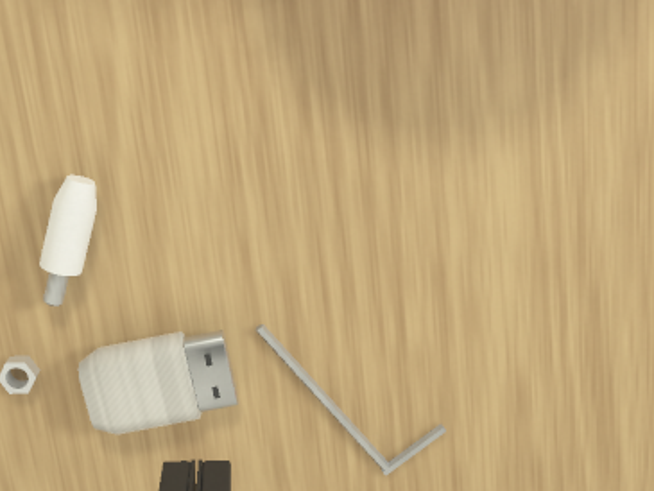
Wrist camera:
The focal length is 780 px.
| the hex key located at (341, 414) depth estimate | 24cm. |
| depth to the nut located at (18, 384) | 22cm. |
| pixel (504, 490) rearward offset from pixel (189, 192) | 4cm. |
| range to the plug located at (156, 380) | 22cm. |
